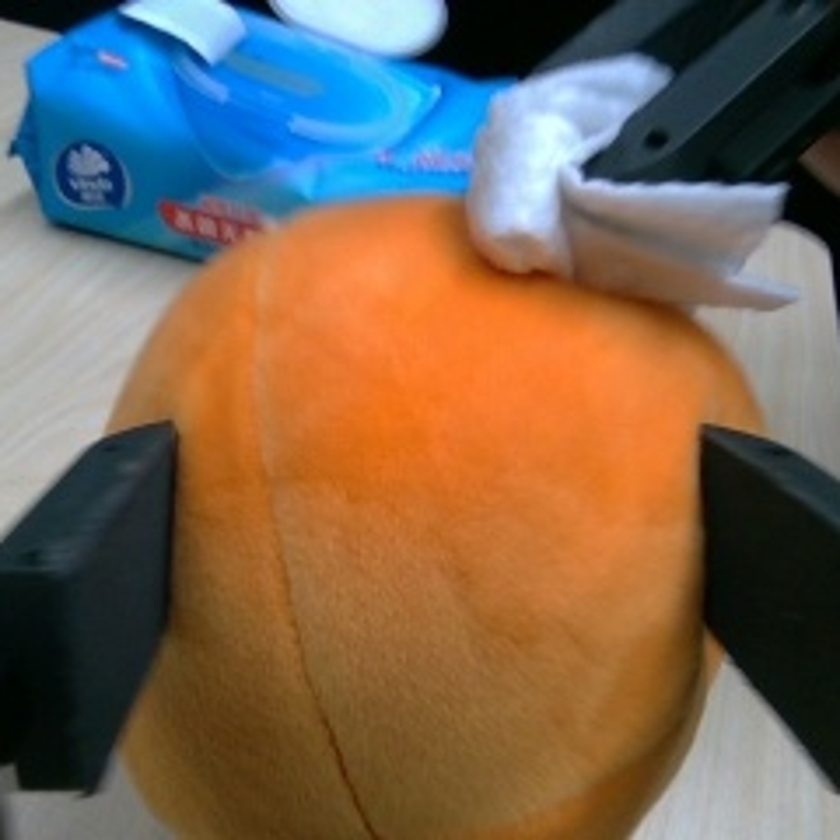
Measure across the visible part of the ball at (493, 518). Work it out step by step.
Actual size ≈ 5.9 cm
Opposite edges: (180, 518), (698, 518)
Apparent size = 698 - 180 = 518 px
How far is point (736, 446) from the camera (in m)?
0.086
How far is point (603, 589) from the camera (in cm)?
8.0
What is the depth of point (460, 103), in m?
0.326
